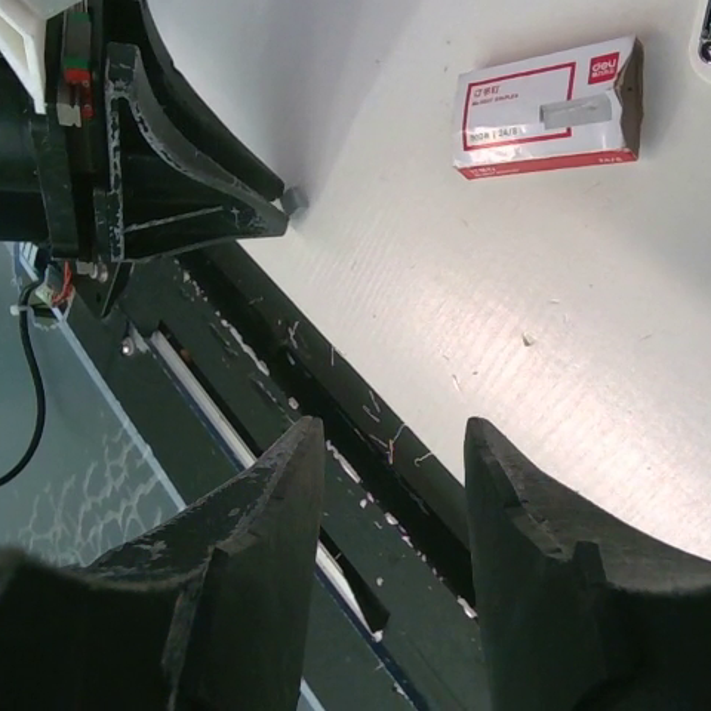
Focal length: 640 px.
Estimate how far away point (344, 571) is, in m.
0.324
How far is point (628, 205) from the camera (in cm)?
22.4
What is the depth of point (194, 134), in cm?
26.9
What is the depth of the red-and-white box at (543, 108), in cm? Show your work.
True size ≈ 6.6 cm
Opposite edges: (456, 118), (642, 98)
Size in pixels = √((642 - 456)² + (118 - 98)²) = 187 px
Depth = focal length · true size / size in pixels = 640 · 6.6 / 187 = 22.6 cm
